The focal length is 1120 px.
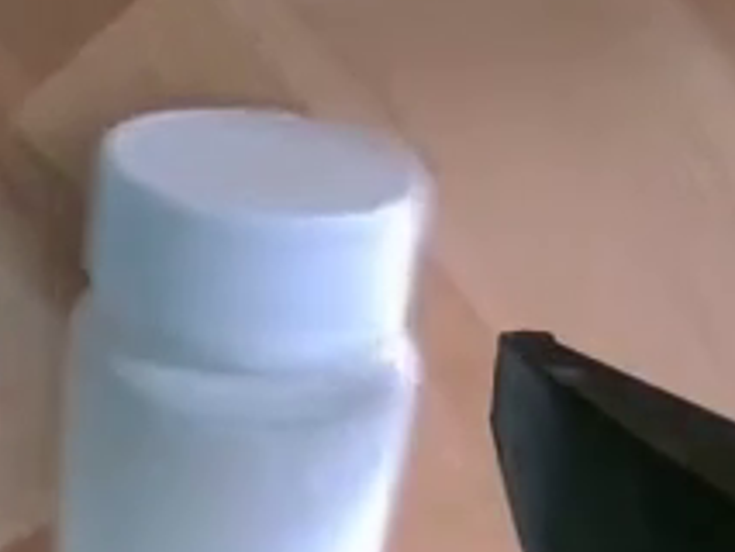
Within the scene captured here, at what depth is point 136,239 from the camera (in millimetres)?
116

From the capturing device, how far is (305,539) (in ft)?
0.41

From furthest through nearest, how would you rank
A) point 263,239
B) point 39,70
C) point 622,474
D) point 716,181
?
point 716,181
point 39,70
point 263,239
point 622,474

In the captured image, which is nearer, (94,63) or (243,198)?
(243,198)

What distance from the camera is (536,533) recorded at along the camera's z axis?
0.10 m

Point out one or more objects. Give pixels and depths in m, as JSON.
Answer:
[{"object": "white pill bottle", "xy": [236, 436], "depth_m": 0.118}]

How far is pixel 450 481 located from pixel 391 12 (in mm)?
72

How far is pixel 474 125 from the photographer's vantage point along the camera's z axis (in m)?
0.15

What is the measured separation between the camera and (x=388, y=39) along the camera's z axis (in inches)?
5.60

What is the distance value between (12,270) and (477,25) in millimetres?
68

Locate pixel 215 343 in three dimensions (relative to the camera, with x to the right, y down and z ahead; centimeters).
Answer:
(-1.6, 0.7, 11.5)

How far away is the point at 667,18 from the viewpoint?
14.8cm

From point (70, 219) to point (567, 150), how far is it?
66 millimetres

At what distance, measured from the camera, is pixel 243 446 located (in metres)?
0.12

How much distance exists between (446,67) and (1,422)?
0.08 m

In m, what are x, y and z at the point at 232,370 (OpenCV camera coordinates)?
(-0.014, 0.010, 0.116)

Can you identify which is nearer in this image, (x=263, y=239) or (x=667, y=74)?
(x=263, y=239)

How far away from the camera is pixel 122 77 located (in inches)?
5.40
